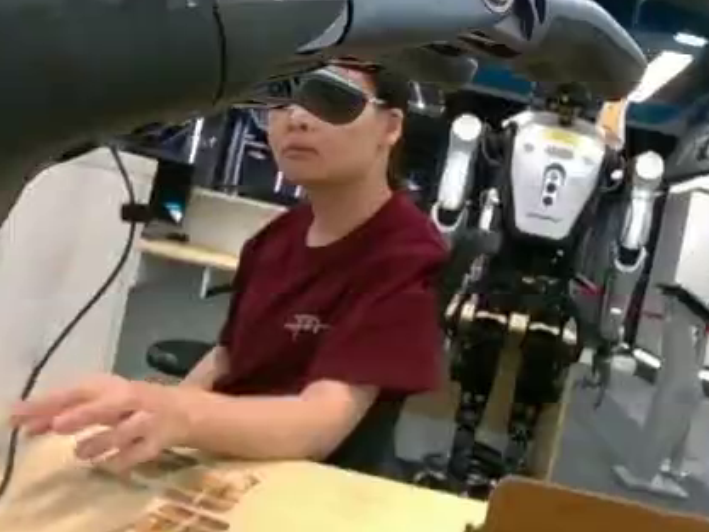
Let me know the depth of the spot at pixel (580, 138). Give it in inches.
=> Along the camera's viewing axis, the spot at pixel (580, 138) is 77.0 in out.
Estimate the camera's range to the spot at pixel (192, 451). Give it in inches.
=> From where the picture was taken, the spot at pixel (192, 451) is about 25.4 in away.
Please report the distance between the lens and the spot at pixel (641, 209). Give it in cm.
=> The spot at pixel (641, 209) has a depth from the camera of 197.9 cm.
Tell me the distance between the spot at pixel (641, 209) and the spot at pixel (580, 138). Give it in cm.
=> A string stretched from the spot at pixel (641, 209) to the spot at pixel (580, 138) would measure 27.2 cm.
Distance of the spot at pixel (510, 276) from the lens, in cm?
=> The camera sees the spot at pixel (510, 276) at a depth of 212.5 cm.
